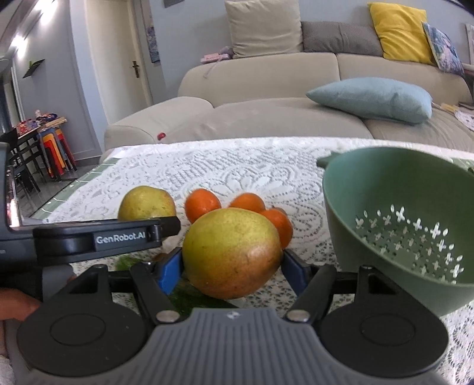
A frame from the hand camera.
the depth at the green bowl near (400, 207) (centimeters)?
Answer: 21.4cm
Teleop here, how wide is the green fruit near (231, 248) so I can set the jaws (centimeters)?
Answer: 5.7cm
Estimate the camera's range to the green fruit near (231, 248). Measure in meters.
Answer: 0.113m
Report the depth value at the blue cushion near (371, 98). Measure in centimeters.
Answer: 54.5cm
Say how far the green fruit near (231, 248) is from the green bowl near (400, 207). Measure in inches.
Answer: 9.0in
